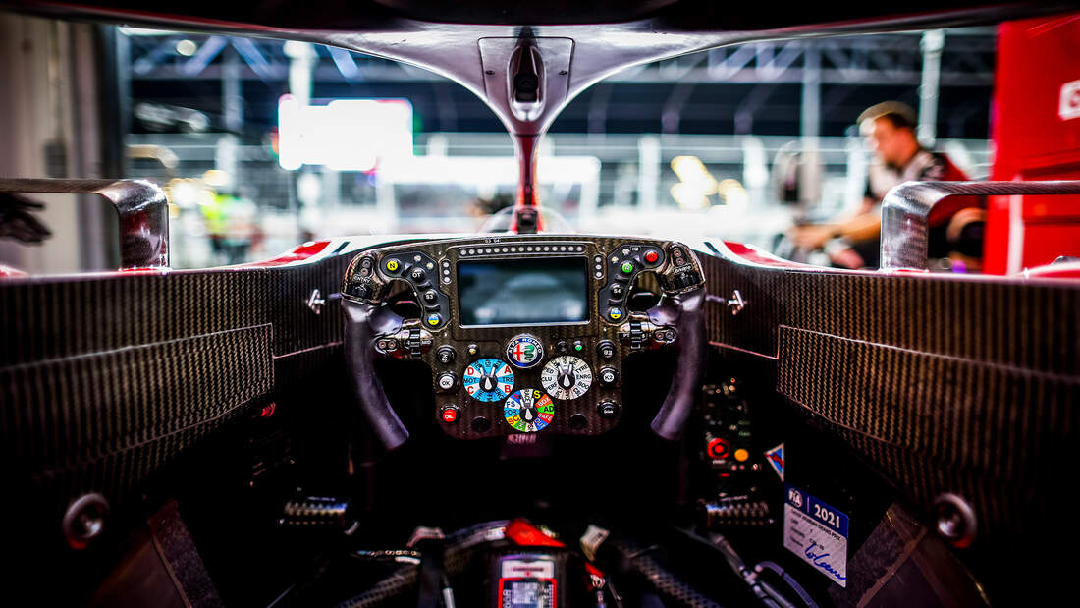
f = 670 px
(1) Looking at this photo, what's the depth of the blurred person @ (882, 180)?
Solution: approximately 290 cm
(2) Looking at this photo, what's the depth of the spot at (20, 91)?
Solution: approximately 260 cm
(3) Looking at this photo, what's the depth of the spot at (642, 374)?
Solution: approximately 159 cm
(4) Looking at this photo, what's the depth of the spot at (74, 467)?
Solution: approximately 94 cm
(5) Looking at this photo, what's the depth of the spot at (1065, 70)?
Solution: approximately 182 cm
